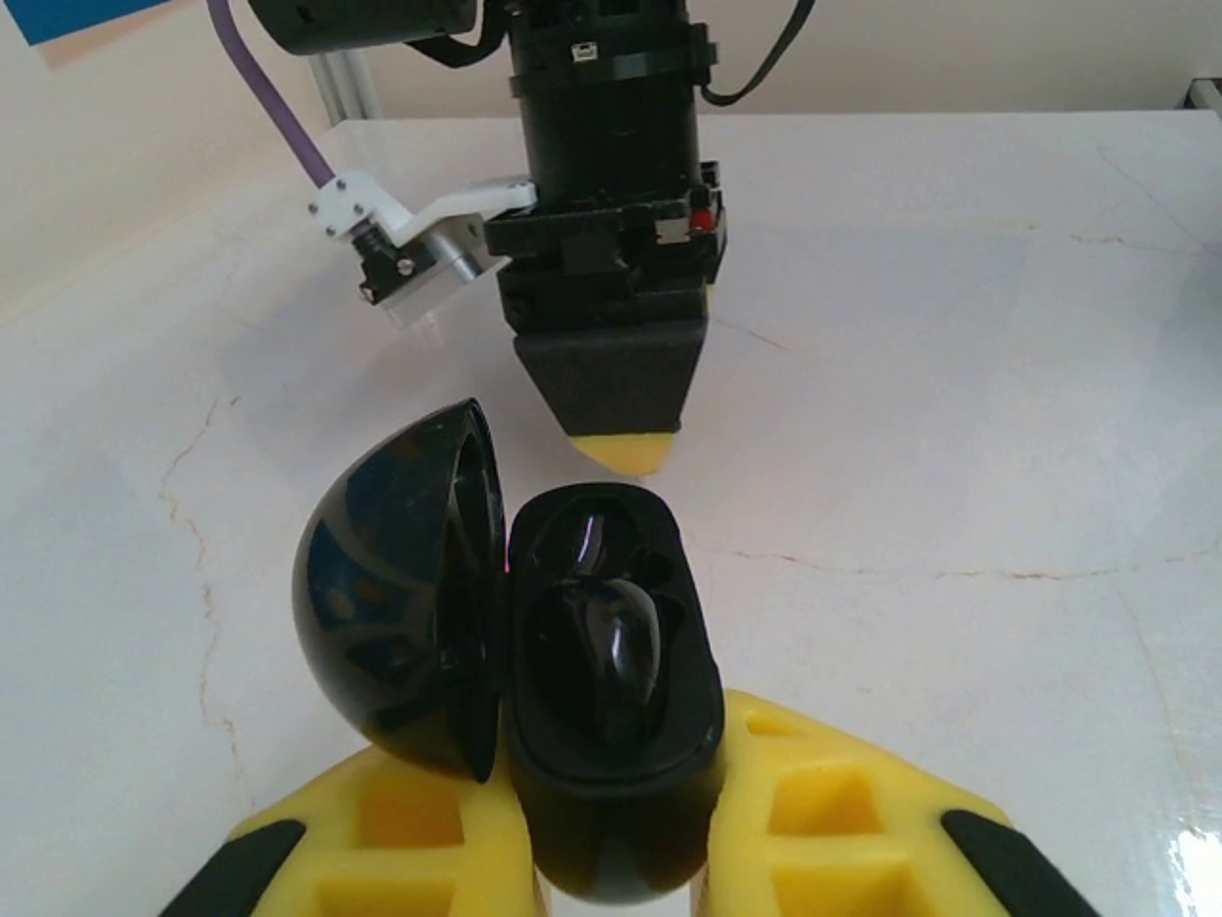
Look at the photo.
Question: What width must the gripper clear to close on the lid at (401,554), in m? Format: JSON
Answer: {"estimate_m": 0.022}

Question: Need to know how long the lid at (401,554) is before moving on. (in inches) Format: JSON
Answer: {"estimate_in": 1.4}

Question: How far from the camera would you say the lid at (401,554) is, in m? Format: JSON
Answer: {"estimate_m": 0.074}

